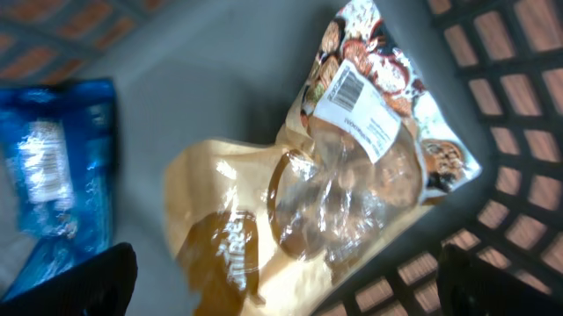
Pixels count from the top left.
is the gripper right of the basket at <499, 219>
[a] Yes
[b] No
b
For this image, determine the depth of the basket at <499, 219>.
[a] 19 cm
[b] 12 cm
a
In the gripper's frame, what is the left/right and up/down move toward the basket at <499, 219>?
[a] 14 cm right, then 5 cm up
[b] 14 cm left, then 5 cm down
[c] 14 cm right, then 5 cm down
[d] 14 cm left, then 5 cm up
c
